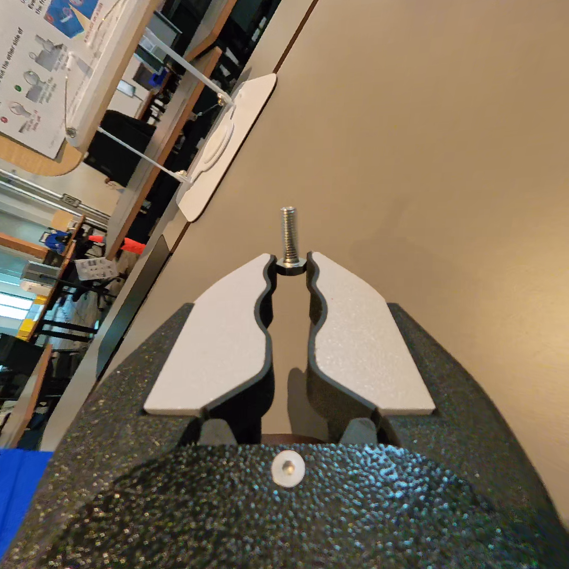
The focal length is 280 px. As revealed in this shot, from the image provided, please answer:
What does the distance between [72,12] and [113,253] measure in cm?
139.3

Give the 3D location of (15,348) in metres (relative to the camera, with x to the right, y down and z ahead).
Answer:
(-2.296, 0.545, 2.441)

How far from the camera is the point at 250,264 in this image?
11.8 centimetres

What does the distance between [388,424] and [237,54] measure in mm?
2491

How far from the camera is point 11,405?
463.9cm

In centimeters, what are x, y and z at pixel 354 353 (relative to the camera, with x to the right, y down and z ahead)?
(2.0, 1.9, 7.7)

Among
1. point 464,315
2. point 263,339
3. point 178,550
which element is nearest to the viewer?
point 178,550

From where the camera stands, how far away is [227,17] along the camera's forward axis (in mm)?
1271

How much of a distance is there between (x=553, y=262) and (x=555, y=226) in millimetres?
14

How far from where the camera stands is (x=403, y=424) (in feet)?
0.201

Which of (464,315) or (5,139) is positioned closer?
(464,315)

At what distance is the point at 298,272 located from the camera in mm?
127

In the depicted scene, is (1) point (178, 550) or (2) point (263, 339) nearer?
(1) point (178, 550)

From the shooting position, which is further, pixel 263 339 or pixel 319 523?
pixel 263 339

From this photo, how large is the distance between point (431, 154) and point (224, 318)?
0.458 feet

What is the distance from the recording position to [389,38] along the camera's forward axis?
0.692ft

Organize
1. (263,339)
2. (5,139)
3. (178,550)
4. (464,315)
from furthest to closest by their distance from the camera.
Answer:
(5,139) → (464,315) → (263,339) → (178,550)

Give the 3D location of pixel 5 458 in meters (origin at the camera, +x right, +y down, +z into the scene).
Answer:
(-0.251, 0.156, 0.258)

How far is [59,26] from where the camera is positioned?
13.20 inches

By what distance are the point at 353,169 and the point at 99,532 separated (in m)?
0.201

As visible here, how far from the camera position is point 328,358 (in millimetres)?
76

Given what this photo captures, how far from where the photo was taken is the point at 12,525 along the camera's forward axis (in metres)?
0.223

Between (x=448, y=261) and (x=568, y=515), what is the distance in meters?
0.087
